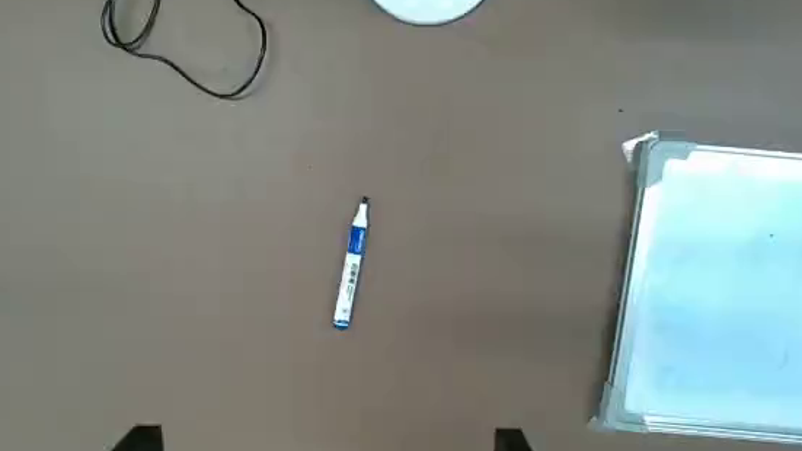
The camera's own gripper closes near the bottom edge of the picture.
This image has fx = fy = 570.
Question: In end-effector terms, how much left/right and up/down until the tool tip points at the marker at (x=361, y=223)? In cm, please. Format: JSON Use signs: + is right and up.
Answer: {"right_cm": 0.1, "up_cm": 2.9}

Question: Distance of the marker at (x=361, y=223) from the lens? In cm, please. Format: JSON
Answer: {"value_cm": 56.6}

